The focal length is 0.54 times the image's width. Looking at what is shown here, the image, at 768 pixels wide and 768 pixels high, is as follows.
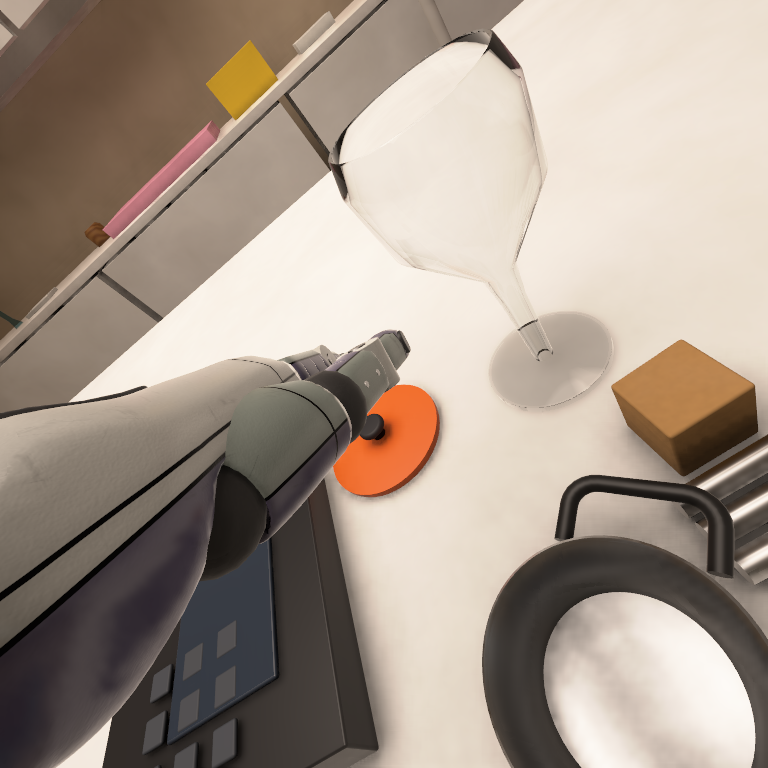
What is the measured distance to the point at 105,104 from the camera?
244.6 centimetres

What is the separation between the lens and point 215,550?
0.07 meters

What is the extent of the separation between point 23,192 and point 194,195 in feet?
4.69

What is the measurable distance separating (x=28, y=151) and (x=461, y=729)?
3420 mm

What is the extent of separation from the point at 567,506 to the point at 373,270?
503mm

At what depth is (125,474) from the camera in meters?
0.06

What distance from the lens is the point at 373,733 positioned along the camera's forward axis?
276 millimetres

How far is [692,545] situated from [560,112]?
61.7 cm

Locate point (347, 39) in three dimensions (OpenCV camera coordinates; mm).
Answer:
(-154, -1450, 1814)

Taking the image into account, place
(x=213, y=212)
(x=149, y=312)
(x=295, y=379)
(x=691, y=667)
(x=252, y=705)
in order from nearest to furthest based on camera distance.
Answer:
(x=295, y=379)
(x=691, y=667)
(x=252, y=705)
(x=213, y=212)
(x=149, y=312)

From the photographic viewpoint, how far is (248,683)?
30.9 centimetres

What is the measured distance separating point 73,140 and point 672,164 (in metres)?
3.18

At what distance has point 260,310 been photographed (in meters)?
0.85

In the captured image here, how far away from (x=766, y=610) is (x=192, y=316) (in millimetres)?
1163

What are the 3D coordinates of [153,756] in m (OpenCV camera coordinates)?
(-0.174, 0.282, 0.326)

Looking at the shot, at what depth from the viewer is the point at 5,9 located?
181.0cm

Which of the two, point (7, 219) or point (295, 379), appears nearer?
point (295, 379)

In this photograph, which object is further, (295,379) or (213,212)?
(213,212)

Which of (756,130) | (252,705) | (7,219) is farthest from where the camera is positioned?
(7,219)

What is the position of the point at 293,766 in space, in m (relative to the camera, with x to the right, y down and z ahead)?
(-0.055, 0.232, 0.262)

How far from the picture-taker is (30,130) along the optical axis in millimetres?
2429

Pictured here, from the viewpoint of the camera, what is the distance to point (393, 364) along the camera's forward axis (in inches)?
6.08

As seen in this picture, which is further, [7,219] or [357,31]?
[7,219]
